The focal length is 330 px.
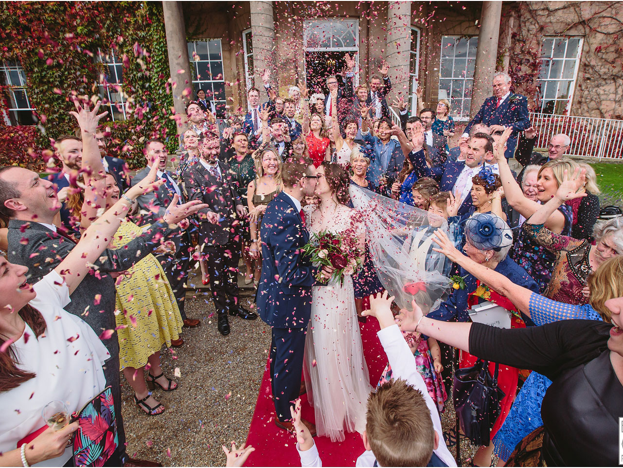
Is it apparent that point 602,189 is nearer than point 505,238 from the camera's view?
No

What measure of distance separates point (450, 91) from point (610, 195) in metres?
6.52

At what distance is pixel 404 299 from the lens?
2.89 m

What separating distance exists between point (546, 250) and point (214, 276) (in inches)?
147

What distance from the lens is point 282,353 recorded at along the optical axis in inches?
104

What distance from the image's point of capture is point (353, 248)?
2.94 m

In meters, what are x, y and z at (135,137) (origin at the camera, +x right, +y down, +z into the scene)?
(-6.00, -3.31, 11.33)

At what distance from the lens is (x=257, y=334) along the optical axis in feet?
13.7

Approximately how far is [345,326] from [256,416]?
1.20m

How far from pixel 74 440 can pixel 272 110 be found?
6.60 metres

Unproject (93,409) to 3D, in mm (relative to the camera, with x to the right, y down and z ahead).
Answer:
(-1101, 886, 1684)

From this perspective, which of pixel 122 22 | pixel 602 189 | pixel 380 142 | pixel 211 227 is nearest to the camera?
pixel 211 227

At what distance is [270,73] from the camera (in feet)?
30.1

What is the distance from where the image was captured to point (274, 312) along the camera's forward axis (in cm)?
264

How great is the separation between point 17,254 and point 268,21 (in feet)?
29.2

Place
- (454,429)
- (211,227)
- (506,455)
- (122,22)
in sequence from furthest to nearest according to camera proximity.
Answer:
(122,22) > (211,227) > (454,429) > (506,455)

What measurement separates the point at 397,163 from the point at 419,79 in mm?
8663

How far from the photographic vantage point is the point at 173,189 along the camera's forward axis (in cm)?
409

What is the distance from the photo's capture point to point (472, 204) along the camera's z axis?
11.8 ft

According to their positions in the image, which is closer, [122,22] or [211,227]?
[211,227]

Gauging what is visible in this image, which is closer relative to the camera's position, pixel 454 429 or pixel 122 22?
pixel 454 429

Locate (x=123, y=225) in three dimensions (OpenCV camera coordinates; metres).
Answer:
(-1.75, -0.08, 3.09)

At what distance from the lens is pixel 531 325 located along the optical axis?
236 cm
